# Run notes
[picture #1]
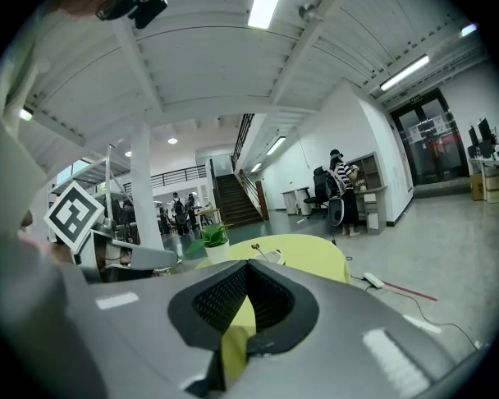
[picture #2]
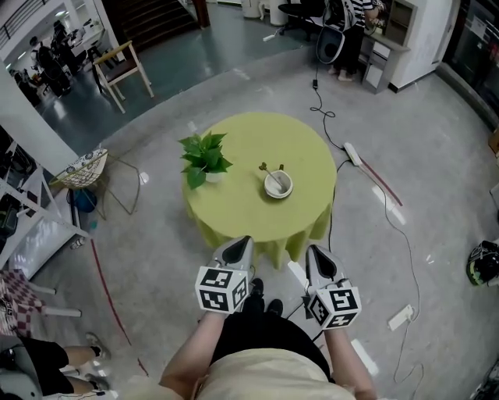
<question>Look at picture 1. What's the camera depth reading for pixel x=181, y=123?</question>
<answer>Looks like 5.66 meters.</answer>
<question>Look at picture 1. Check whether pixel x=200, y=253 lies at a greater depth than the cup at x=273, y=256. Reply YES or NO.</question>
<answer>YES</answer>
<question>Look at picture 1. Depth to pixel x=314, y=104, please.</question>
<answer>Looks like 2.31 meters.</answer>
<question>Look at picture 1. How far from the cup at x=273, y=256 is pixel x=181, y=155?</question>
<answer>Around 8.01 meters, point to point.</answer>
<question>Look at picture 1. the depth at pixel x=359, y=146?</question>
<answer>I'd say 1.78 meters.</answer>
